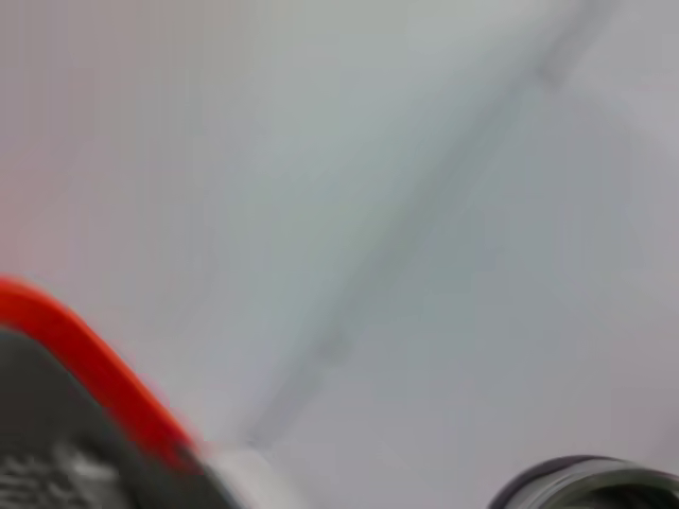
What's the depth of the spot at [485, 176] in this frame? 903 mm
how far away is the spot at [332, 63] from the camera in this shot 539 mm
What is the depth value of the spot at [372, 276]? 931 mm
need distance the spot at [485, 176] to the spot at [667, 60] 263 mm
Compute the depth of the spot at [294, 373] in camera coordinates. 938 mm
Of the spot at [398, 190] and the spot at [423, 67], which has the smaller depth? the spot at [423, 67]
Give me the depth of the spot at [667, 60]. 823 mm
